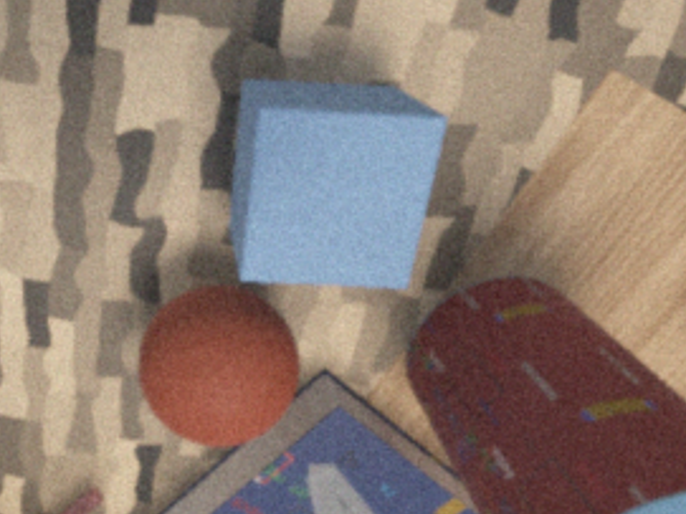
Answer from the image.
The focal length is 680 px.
the depth at the can at pixel (613,492)? In cm, please. Round it.
Estimated at 17 centimeters.
the depth at the ball at pixel (218,365)? In cm, please. Round it.
Estimated at 21 centimeters.
the depth at the cube at pixel (332,183)? In cm, please. Round it.
Estimated at 20 centimeters.
the depth at pixel (140,79)? In cm, please. Round it.
Estimated at 22 centimeters.
the depth at pixel (616,381)? In cm, please. Round it.
Estimated at 21 centimeters.
the depth at pixel (444,26)? In cm, please. Round it.
Estimated at 24 centimeters.
Does pixel (429,267) sit beyond the 48 centimeters mark from the camera? Yes or no?
no
How far does the camera sit from pixel (375,234)? In cm, please. Round it.
Close to 20 centimeters.
